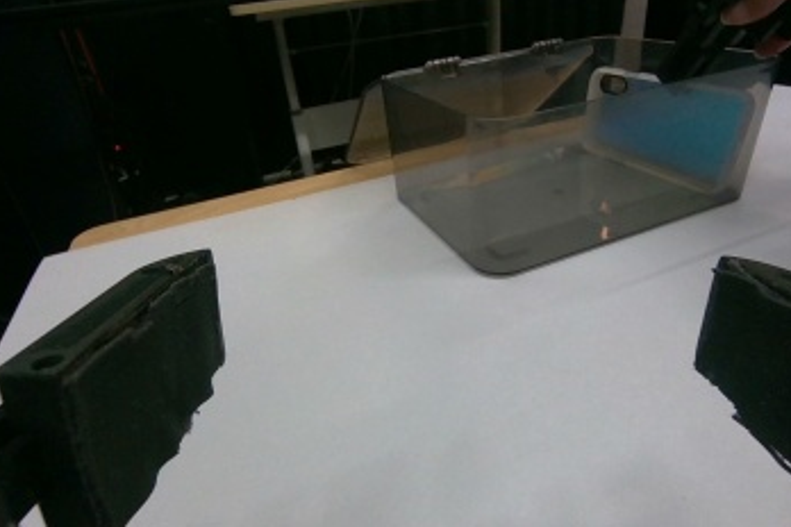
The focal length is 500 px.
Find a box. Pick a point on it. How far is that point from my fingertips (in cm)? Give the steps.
Where the fingertips would meet: at (455, 287), depth ≈ 11.4 cm
Box: at (555, 153), depth ≈ 27.7 cm
Forward = object depth − fingertip depth = 27.7 − 11.4 = 16.3 cm
Right of the fingertips ≈ 7.0 cm
Down from the fingertips ≈ -6.5 cm
Distance = √(forward² + right² + down²) = √(16.3² + 7.0² + (-6.5)²) = 18.9 cm
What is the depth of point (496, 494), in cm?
18.3
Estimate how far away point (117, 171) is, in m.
1.531
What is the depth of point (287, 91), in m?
1.647
